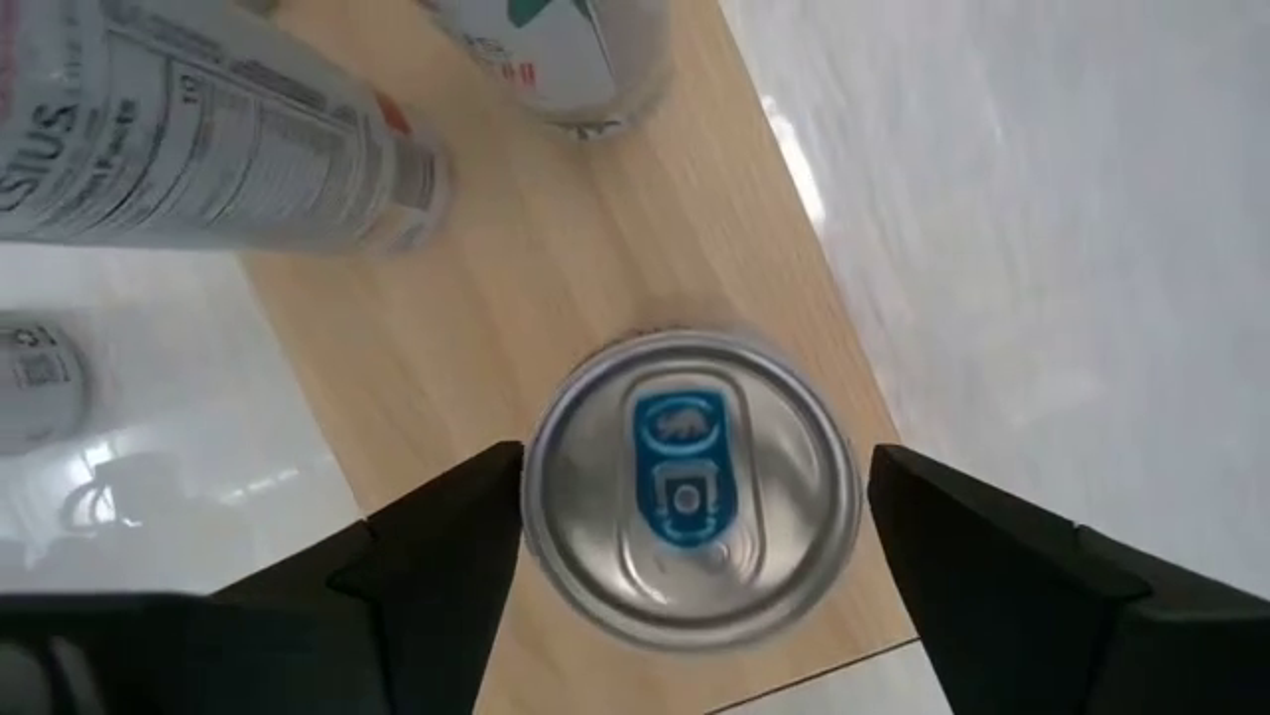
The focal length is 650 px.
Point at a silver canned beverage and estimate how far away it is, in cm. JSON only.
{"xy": [42, 368], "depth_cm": 27.3}
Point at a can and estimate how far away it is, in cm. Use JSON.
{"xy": [576, 52], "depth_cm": 13.3}
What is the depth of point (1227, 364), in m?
0.259
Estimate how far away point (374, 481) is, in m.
0.244
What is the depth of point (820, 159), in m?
0.262
